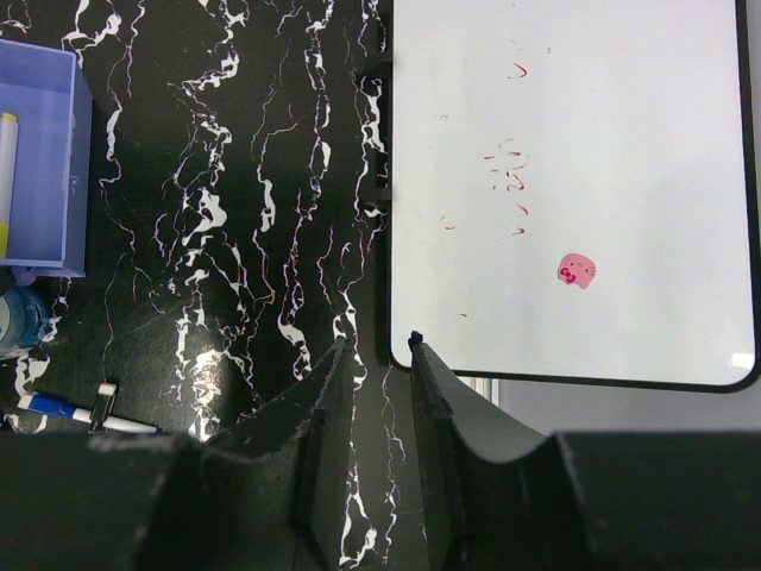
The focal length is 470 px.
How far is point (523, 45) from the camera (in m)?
0.409
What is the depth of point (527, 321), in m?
0.389
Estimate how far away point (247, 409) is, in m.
0.443
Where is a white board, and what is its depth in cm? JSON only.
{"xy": [601, 104], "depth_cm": 36.8}
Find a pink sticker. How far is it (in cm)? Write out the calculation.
Location: (577, 270)
Endpoints: (560, 265), (594, 275)
Span in the image = √((594 − 560)² + (275 − 265)²) = 35 px
Actual span ≈ 2.7 cm
Distance = focal length × actual span / span in the image = 470 × 2.7 / 35 = 36.3 cm
